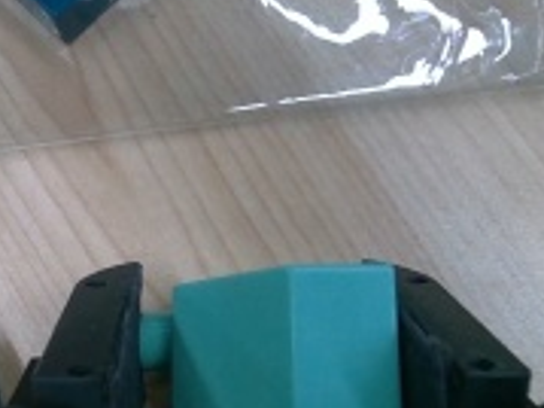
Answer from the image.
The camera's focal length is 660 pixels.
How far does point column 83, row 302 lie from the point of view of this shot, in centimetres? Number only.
8.0
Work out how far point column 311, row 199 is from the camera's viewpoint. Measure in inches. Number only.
4.6
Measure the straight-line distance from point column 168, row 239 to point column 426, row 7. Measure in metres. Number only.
0.064
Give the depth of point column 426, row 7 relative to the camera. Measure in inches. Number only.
5.1
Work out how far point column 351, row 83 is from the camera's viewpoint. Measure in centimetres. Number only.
12.3
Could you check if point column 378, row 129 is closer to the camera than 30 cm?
Yep
